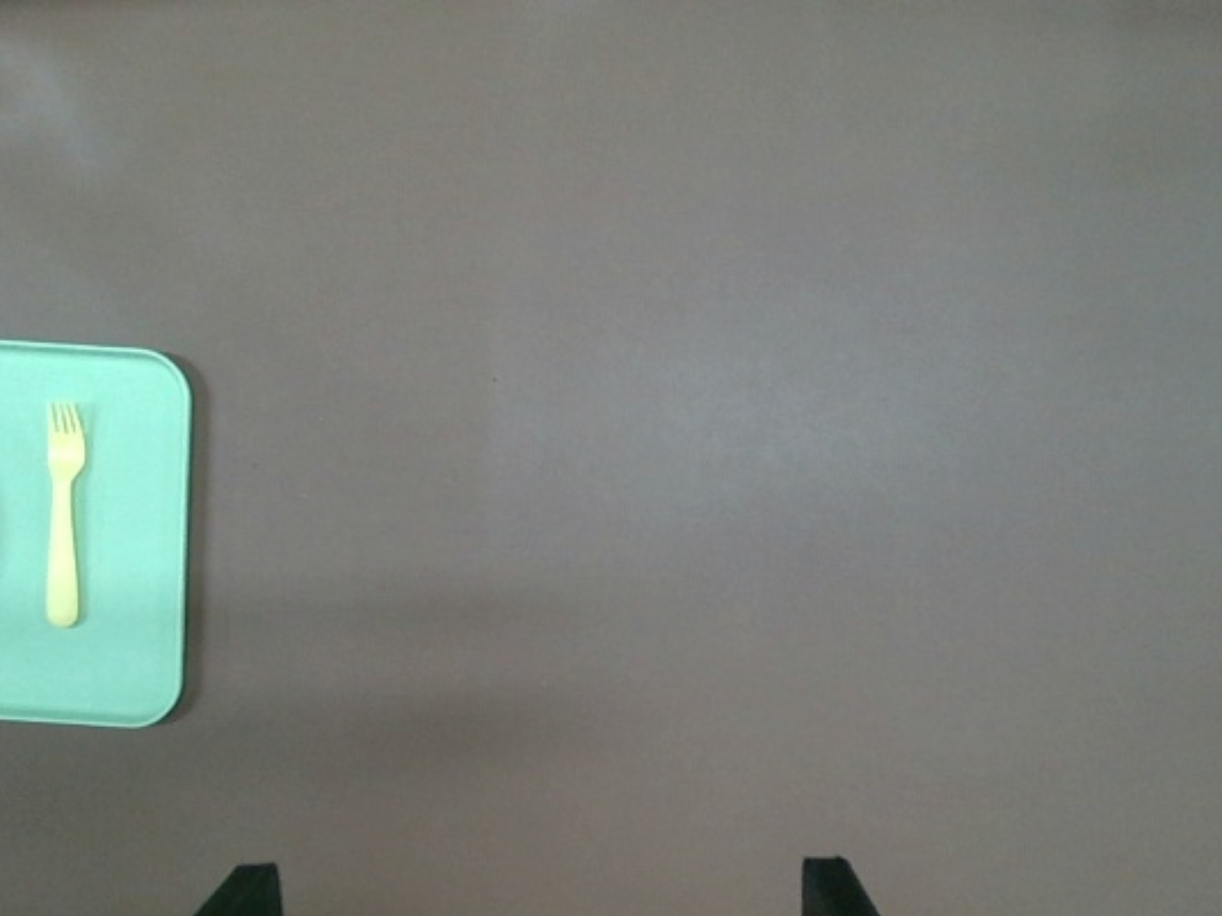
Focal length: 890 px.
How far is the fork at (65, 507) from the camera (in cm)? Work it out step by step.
Actual size ≈ 15.8 cm
Endpoints: (64, 627), (67, 403)
Size in pixels = √((67 - 64)² + (627 - 403)²) = 224 px
Distance = focal length · actual size / size in pixels = 890 · 15.8 / 224 = 62.8 cm
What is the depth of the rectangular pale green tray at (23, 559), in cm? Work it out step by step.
Actual size ≈ 26.6 cm
Endpoints: (18, 718), (30, 343)
Size in pixels = √((30 - 18)² + (718 - 343)²) = 375 px
Distance = focal length · actual size / size in pixels = 890 · 26.6 / 375 = 63.1 cm
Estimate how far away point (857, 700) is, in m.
0.629
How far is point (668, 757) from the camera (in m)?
0.632
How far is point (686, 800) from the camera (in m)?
0.634
